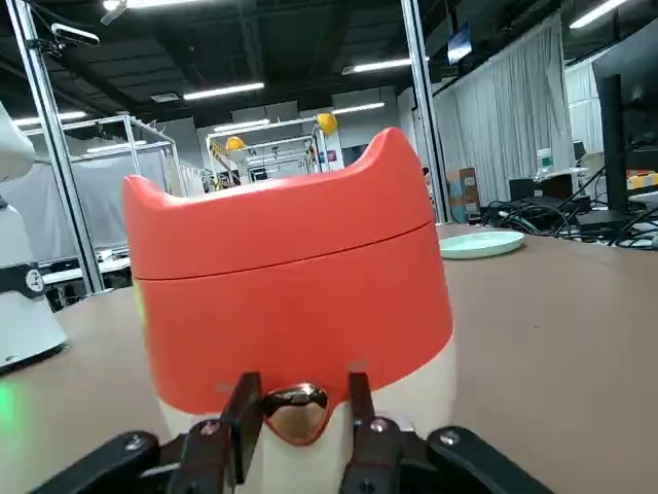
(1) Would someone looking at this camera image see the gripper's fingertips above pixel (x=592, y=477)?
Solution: yes
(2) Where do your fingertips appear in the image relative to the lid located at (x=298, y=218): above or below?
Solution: below
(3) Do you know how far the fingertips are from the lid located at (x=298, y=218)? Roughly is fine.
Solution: 3 inches
